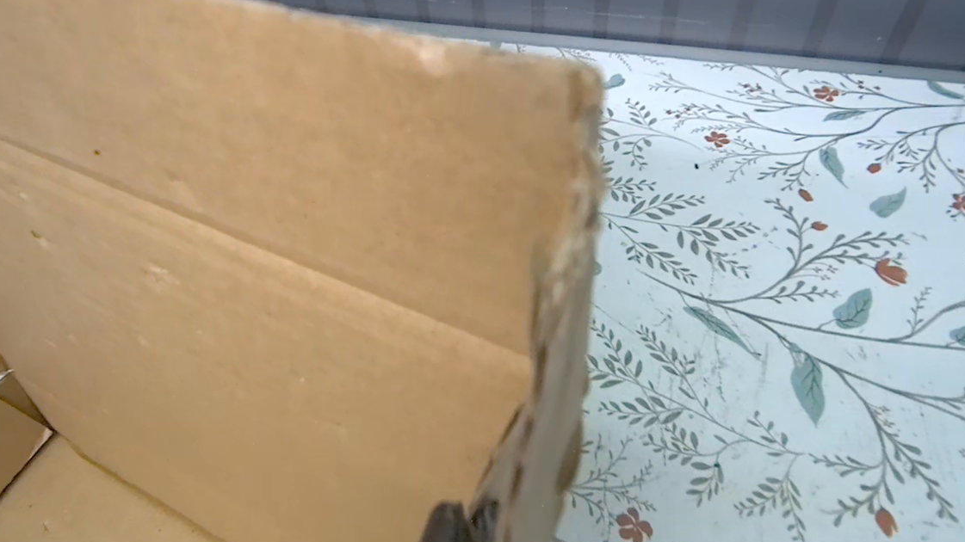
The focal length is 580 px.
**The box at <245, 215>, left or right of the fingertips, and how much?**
Left 3.9 centimetres

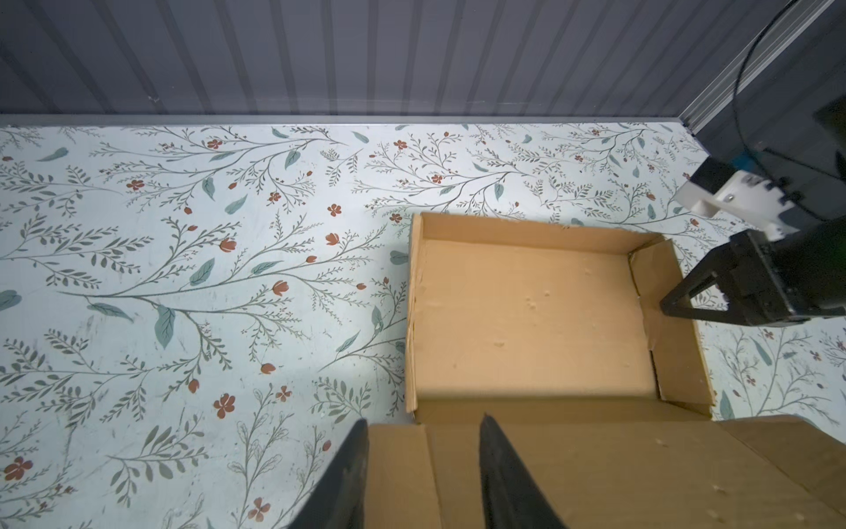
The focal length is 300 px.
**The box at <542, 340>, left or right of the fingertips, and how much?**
Right 12.9 centimetres

